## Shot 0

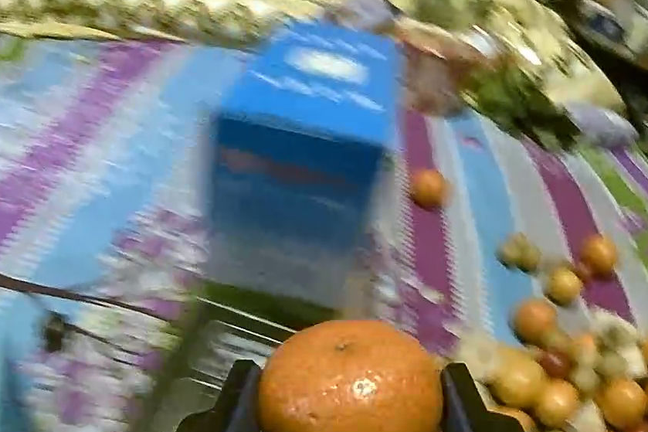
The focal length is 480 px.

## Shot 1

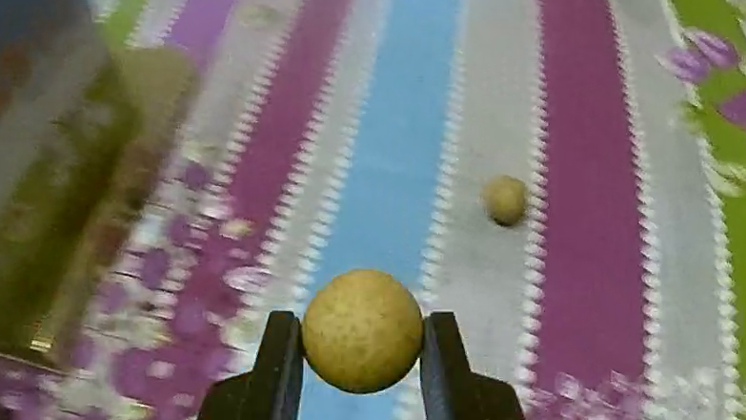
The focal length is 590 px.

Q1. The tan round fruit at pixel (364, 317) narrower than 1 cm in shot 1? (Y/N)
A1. N.

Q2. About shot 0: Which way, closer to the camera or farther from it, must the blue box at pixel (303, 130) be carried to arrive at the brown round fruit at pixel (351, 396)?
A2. closer

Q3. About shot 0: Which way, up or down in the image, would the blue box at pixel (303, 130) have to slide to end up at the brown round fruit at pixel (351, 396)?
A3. down

